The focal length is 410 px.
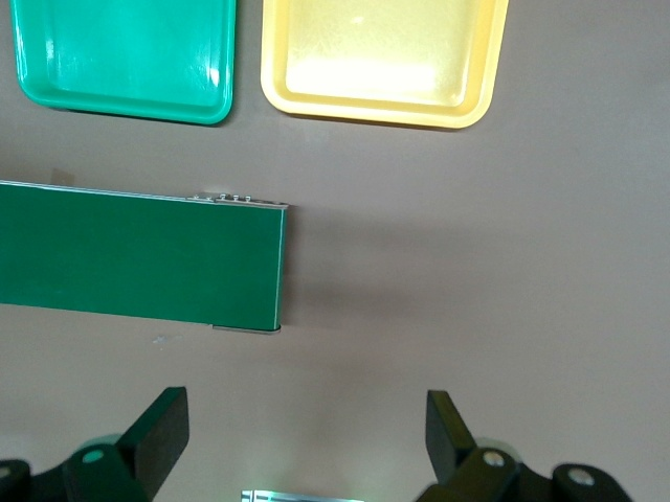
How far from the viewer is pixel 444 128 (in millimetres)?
493

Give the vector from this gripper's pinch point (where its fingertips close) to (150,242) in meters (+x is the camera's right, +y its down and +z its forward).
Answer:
(-0.207, -0.072, 0.306)

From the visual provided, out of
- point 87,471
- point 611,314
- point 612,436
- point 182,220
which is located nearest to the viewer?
point 87,471

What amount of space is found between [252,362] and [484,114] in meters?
0.45

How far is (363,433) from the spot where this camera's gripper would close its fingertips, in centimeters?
49.4

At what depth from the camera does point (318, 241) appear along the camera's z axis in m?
0.53

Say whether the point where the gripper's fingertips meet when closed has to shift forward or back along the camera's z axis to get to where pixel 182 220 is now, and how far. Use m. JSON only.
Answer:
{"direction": "forward", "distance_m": 0.300}

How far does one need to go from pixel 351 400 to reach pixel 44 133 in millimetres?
545

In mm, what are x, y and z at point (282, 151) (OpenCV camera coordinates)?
(-69, -127, 507)

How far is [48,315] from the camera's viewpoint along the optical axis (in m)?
0.57

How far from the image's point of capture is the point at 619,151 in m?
0.49

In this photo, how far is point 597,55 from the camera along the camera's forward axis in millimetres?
467

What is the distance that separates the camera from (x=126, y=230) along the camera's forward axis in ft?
1.53

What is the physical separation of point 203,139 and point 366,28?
23.7cm

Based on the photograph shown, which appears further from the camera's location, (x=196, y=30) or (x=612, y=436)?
(x=612, y=436)

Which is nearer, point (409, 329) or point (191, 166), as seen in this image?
point (191, 166)

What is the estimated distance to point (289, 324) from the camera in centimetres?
56.6

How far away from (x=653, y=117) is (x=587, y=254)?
179mm

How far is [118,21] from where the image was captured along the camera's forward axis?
1.555ft

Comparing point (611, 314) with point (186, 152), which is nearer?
point (186, 152)

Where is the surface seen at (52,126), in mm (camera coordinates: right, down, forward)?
(-361, -161, 508)

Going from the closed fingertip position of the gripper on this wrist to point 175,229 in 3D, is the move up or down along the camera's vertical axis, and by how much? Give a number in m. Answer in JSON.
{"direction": "up", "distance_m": 0.086}

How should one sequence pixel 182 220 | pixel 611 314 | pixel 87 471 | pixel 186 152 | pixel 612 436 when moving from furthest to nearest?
1. pixel 612 436
2. pixel 611 314
3. pixel 186 152
4. pixel 182 220
5. pixel 87 471

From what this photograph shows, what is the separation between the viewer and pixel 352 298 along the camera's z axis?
1.814ft

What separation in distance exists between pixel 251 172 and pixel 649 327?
1.889 feet

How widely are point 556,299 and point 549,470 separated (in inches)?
11.00

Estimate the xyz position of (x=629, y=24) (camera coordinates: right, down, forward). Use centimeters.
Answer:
(33.2, -26.0, 45.8)
